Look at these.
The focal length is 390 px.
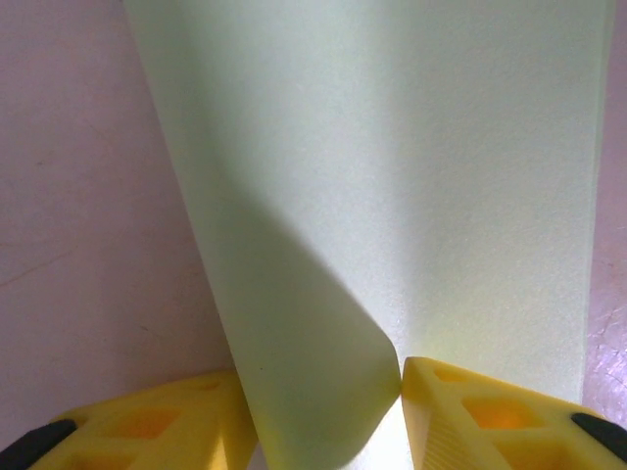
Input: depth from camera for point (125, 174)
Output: about 2.7 inches
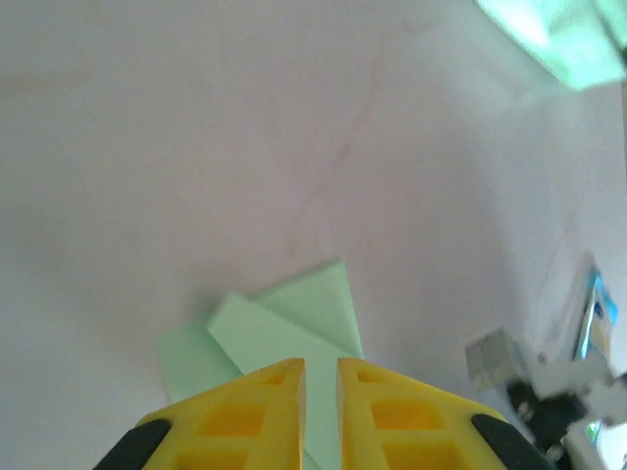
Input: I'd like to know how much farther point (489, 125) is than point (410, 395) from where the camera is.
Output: about 8.8 inches
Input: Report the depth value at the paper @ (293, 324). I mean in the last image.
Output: about 7.2 inches
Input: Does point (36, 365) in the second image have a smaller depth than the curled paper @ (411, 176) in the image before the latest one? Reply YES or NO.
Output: NO
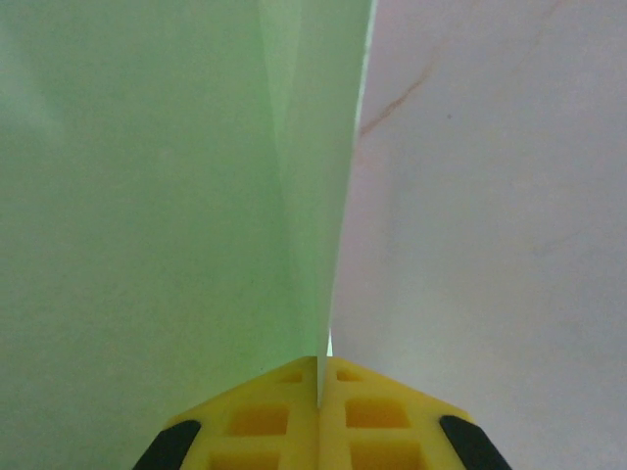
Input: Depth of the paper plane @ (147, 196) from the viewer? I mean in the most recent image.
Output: about 5.1 inches
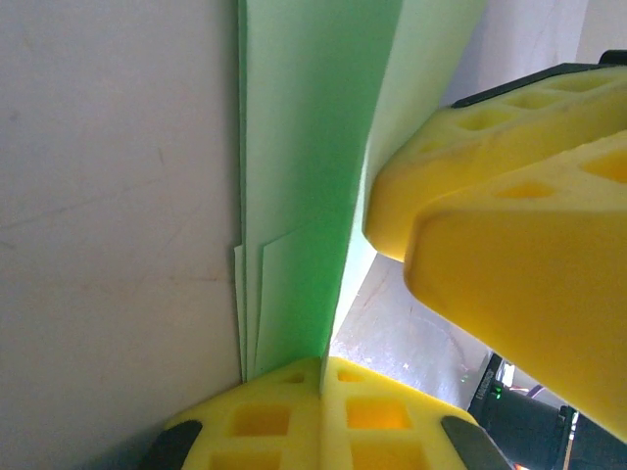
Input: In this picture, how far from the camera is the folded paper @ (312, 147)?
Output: about 2.9 inches
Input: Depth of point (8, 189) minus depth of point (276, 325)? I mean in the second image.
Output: about -2.3 inches
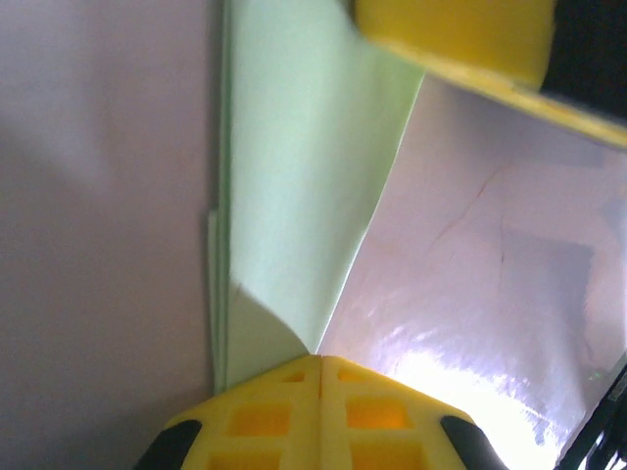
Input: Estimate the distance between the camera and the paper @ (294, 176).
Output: about 3.0 inches
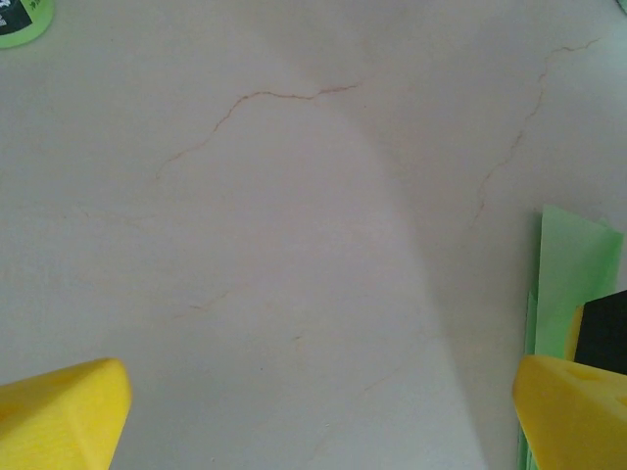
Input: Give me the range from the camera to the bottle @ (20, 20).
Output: about 6.4 inches
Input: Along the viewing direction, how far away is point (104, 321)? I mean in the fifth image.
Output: about 2.4 inches
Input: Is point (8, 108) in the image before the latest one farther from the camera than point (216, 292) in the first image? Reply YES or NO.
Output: NO
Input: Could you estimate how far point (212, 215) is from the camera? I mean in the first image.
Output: about 2.6 inches
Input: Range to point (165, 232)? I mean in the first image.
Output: about 2.9 inches
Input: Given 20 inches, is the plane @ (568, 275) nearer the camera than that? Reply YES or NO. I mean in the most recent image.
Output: YES
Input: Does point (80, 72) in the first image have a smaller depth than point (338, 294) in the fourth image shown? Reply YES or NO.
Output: YES
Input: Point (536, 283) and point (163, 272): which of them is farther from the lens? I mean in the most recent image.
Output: point (536, 283)
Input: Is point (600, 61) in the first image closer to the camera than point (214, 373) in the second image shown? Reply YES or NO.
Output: YES
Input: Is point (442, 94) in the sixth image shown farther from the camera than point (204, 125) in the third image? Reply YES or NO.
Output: YES
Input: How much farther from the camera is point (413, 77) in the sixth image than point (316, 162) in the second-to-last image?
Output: 6.4 inches
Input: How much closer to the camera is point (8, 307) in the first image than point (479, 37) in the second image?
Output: 8.5 inches
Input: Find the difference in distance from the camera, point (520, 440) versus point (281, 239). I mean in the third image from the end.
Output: about 10.7 inches
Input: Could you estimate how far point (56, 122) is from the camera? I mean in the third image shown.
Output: about 4.8 inches
